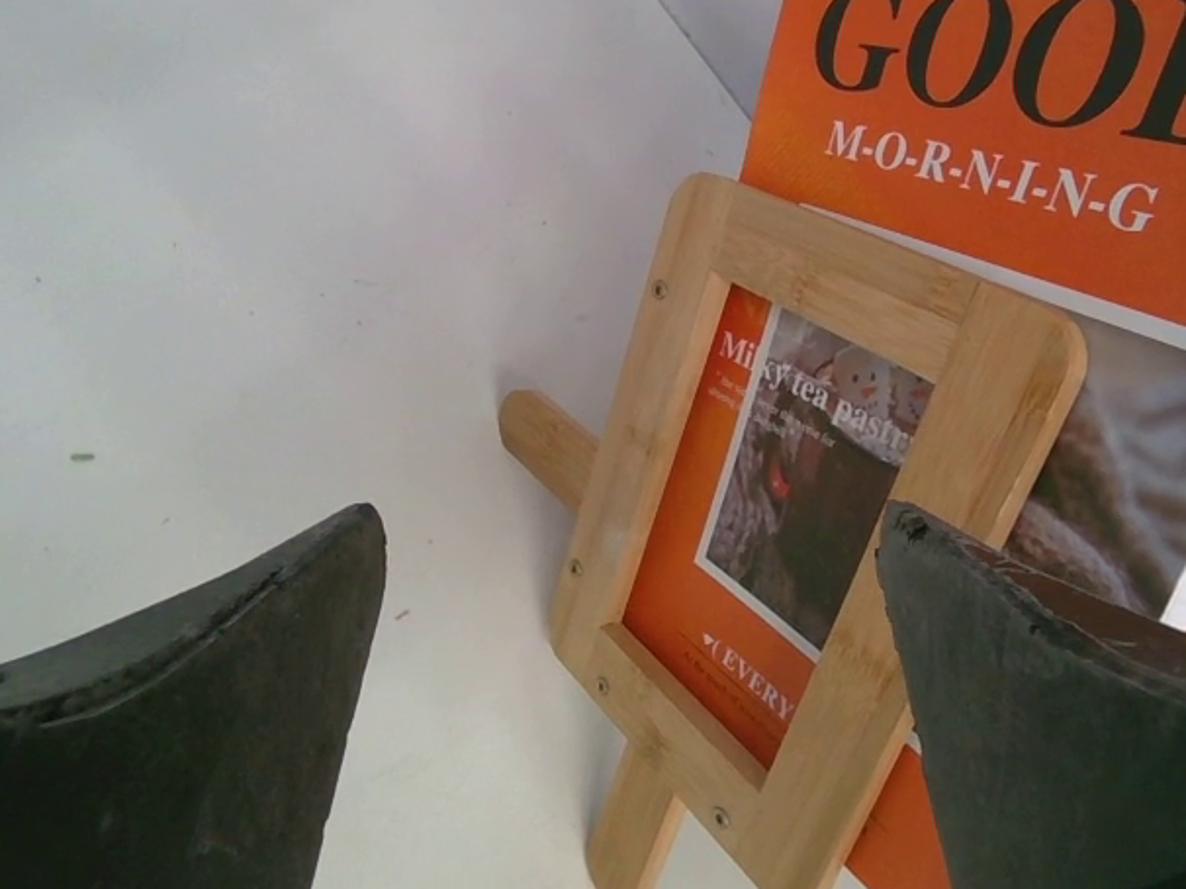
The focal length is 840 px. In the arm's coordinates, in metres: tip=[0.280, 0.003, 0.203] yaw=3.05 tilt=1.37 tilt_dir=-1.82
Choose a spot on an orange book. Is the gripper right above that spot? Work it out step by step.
Orange book: pixel (1149, 132)
Where the gripper would land: (274, 666)
Gap right in the image: about 0.089 m
Gap up in the image: about 0.091 m
Image right, in the arm's axes = (cos(yaw), sin(yaw)) = (cos(3.05), sin(3.05)) = (-0.996, 0.091)
Image up, in the arm's axes = (-sin(yaw), cos(yaw)) = (-0.091, -0.996)
Move = gap right * image right + gap up * image up = 0.089 * (-0.996, 0.091) + 0.091 * (-0.091, -0.996) = (-0.097, -0.083) m
New position = tip + move = (0.280, 0.003) + (-0.097, -0.083) = (0.183, -0.080) m
Distance to move = sqrt((-0.097)^2 + (-0.083)^2) = 0.128 m
Lined up (within 0.02 m)? 0.128 >= 0.02, so no
